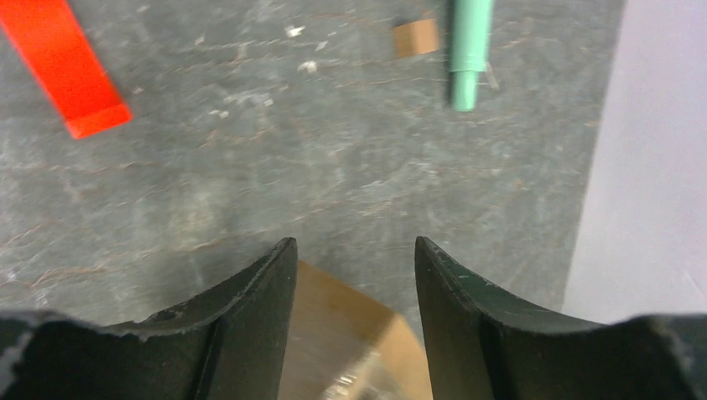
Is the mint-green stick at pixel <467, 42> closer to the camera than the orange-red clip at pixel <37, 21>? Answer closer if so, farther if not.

farther

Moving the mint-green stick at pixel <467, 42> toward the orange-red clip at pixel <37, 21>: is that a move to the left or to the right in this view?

left

